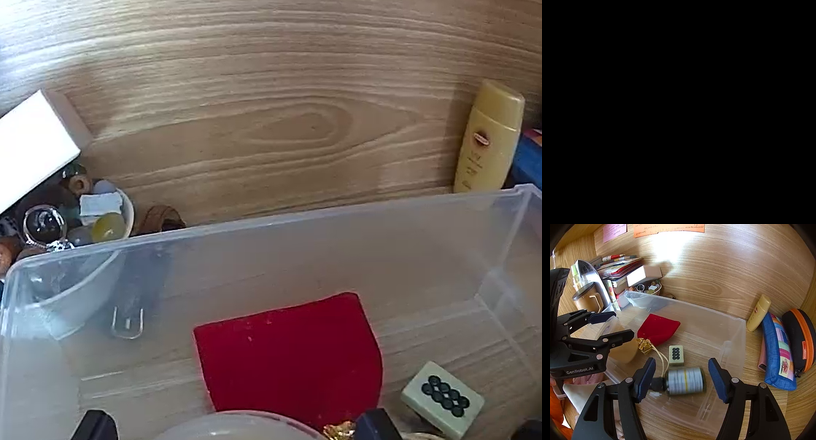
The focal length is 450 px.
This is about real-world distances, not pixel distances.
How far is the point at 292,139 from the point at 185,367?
0.166 metres

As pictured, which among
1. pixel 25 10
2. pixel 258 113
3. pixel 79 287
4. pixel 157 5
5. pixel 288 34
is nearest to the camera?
pixel 79 287

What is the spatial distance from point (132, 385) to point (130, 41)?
0.594 ft

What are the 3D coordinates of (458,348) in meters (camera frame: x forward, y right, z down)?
(0.221, 0.103, 0.065)

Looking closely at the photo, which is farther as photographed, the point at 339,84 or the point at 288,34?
the point at 339,84

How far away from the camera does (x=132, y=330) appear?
196 mm

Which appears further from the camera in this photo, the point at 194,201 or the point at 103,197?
the point at 194,201

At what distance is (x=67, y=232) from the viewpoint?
19.0 cm

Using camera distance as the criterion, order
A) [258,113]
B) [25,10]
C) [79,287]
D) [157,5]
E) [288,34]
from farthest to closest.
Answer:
[258,113]
[288,34]
[157,5]
[25,10]
[79,287]

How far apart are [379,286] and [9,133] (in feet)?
0.605

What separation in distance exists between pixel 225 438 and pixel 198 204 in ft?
0.703

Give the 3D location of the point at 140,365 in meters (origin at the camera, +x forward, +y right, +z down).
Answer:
(0.200, -0.063, 0.069)

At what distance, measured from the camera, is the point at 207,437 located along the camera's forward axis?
0.091 meters

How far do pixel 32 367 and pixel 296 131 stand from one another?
21.8 centimetres

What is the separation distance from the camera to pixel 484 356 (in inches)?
8.54

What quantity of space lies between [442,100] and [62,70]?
26.7 cm

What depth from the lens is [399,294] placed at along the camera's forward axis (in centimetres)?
22.6

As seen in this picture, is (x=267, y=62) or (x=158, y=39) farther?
(x=267, y=62)

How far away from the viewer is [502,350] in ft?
0.721

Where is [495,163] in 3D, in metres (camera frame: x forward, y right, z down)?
(0.310, 0.170, -0.049)

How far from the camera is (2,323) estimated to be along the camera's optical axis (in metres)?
0.126

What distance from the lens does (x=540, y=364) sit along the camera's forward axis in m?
0.209

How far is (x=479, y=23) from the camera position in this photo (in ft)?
0.970
